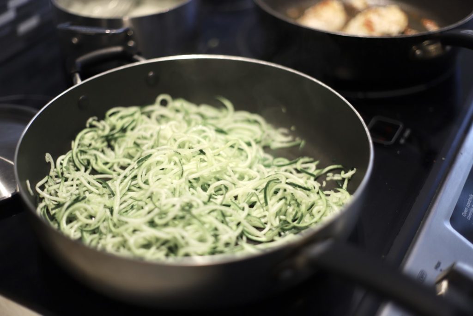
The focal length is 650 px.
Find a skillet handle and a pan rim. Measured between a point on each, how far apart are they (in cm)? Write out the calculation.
Skillet handle: pixel (102, 58), depth ≈ 69.4 cm
Pan rim: pixel (224, 256), depth ≈ 50.4 cm
Difference in the image plane ≈ 22.7 cm
Depth difference = 69.4 − 50.4 = 19.0 cm
Total distance = √(difference in the image plane² + depth difference²) = √(22.7² + 19.0²) = 29.6 cm
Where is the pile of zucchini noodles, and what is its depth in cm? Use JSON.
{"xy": [185, 182], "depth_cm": 61.2}
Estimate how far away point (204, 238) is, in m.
0.556
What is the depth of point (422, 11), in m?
0.845
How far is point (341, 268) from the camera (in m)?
0.467
